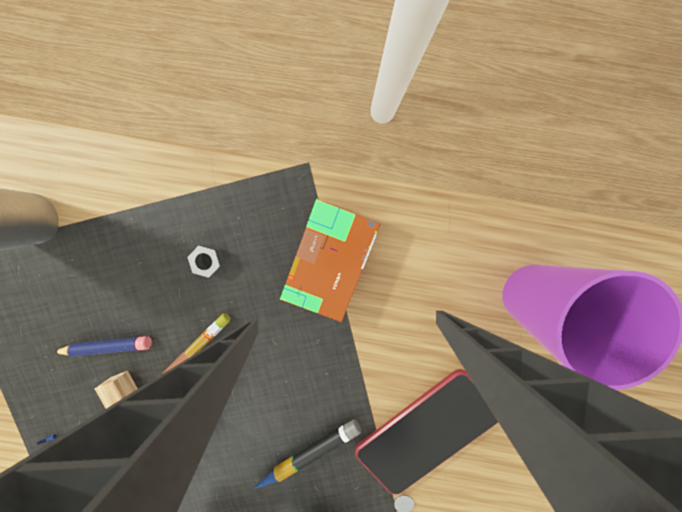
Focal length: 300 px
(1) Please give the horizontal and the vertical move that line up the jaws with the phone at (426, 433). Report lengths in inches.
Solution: right 3.3 inches, down 6.8 inches
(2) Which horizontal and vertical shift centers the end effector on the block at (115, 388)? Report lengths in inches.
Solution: left 8.4 inches, down 4.8 inches
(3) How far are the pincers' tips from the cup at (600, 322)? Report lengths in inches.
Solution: roughly 9.1 inches
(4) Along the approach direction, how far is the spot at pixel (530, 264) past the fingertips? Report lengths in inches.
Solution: roughly 5.5 inches
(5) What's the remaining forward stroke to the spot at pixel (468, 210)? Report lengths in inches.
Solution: roughly 5.7 inches
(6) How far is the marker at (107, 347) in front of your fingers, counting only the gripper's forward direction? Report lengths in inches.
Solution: roughly 5.4 inches
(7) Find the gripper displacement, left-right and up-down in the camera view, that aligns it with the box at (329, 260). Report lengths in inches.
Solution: left 0.4 inches, up 0.1 inches
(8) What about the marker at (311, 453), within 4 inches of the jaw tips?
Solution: no
